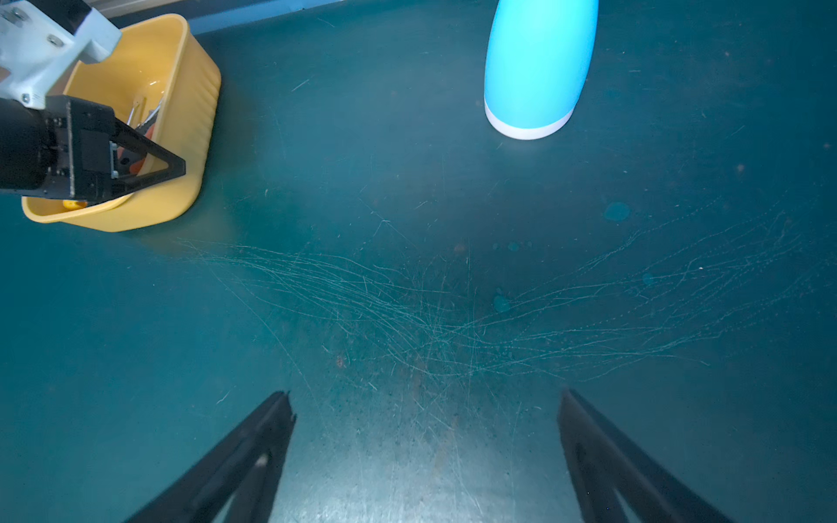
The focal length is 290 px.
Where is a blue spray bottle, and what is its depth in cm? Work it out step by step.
Location: (539, 68)
Opposite edges: (486, 60), (587, 73)
Apparent size = sqrt((587 - 486)^2 + (73 - 60)^2) = 102 px
True size ≈ 8.1 cm
Distance = focal length * true size / apparent size = 290 * 8.1 / 102 = 23.0 cm
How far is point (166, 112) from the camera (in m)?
0.309
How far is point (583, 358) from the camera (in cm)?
21.4
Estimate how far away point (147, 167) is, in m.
0.279
